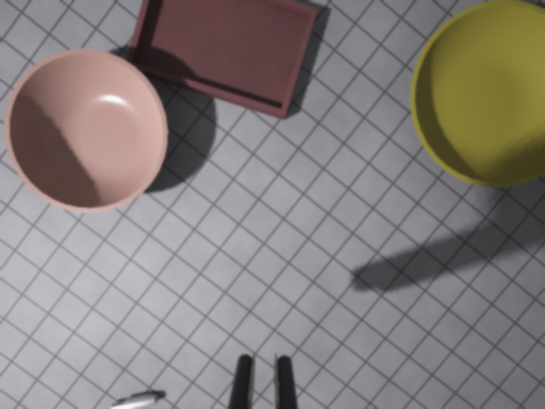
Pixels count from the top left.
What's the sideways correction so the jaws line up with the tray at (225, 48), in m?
0.027 meters left or so.
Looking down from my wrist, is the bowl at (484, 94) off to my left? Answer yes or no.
No.
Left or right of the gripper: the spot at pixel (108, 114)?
Confirmed: left.
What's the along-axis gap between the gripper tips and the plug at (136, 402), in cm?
About 6.7 centimeters.
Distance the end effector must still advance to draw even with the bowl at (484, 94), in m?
0.058 meters ahead.
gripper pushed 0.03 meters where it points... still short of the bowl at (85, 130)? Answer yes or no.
Yes.
